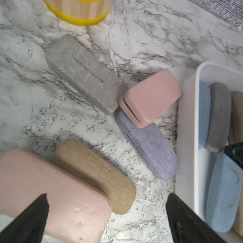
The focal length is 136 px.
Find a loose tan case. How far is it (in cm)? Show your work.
Position in the image: (95, 174)
Endpoints: (58, 145), (132, 204)
Span in the image = √((132 - 58)² + (204 - 145)²) = 95 px
Real span ≈ 15.6 cm
Distance = focal length × real span / span in the image = 136 × 15.6 / 95 = 22.3 cm
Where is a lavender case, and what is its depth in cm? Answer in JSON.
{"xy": [148, 147], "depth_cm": 25.0}
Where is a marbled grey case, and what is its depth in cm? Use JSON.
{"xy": [84, 73], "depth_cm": 25.0}
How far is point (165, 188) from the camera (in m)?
0.29
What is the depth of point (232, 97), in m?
0.33
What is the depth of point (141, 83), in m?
0.24
